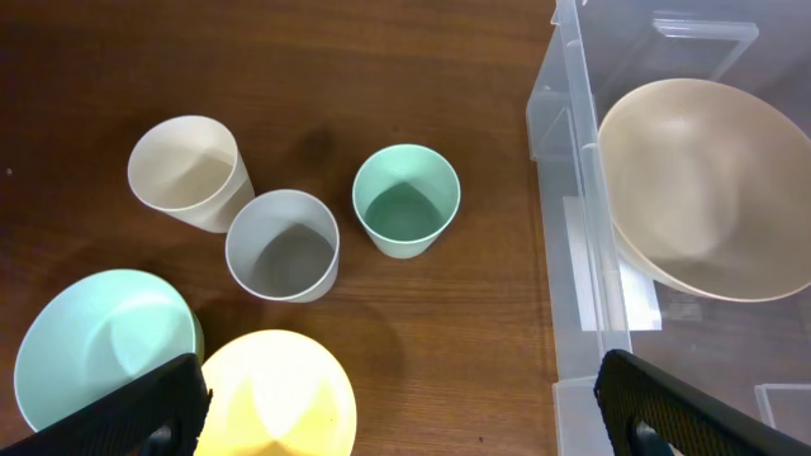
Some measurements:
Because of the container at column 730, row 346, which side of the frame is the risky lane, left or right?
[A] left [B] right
B
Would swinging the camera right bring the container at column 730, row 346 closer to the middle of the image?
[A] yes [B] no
A
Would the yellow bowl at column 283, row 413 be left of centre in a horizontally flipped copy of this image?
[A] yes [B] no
B
